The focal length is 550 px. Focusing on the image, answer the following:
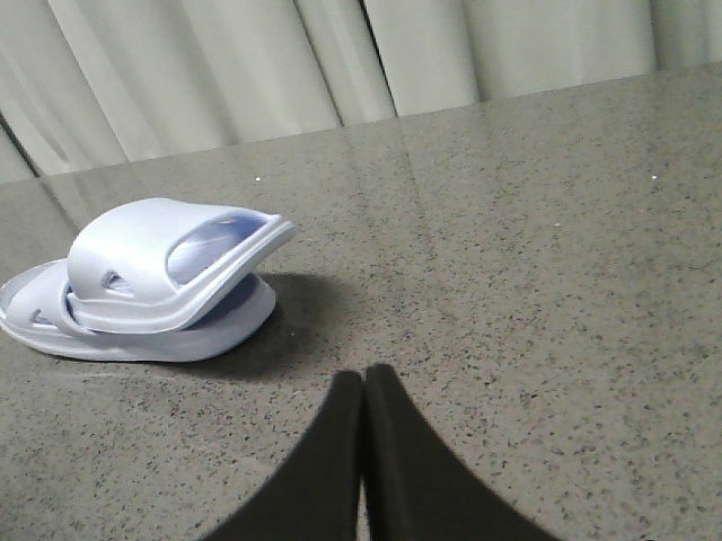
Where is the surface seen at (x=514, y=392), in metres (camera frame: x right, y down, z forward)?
(0.069, 0.062, 0.255)

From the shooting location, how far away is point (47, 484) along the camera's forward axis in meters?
0.300

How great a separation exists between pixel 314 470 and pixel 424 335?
0.235 m

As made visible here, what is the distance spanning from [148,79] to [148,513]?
61.7 centimetres

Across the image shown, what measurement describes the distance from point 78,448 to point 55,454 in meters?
0.014

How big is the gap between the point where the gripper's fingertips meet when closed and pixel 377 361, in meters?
0.186

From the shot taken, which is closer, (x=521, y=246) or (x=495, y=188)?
(x=521, y=246)

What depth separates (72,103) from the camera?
0.807 meters

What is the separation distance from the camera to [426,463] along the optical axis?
7.7cm

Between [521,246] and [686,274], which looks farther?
[521,246]

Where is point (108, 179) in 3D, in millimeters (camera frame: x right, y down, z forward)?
(-363, -112, 788)

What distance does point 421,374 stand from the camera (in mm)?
283

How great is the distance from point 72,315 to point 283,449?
18.5 centimetres

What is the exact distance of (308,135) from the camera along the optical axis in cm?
68.1

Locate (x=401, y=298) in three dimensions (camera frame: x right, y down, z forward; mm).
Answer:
(22, 24, 343)

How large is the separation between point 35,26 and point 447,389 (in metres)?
0.778

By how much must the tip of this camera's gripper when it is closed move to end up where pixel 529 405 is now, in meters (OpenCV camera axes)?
(0.073, 0.033, 0.130)

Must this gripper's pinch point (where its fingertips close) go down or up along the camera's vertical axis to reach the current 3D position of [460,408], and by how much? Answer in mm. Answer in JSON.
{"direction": "down", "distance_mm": 38}

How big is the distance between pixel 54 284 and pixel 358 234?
0.216 meters

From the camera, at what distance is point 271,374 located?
320 millimetres

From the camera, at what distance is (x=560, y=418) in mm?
237

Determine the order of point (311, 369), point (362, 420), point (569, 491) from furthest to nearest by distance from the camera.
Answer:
point (311, 369), point (569, 491), point (362, 420)

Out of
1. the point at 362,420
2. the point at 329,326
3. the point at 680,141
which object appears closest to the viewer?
the point at 362,420

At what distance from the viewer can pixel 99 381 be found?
36.8cm

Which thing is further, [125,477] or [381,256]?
[381,256]

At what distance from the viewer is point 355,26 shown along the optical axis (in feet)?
1.953

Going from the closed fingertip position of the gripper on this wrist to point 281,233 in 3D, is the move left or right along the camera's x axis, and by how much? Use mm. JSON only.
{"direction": "left", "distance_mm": 46}
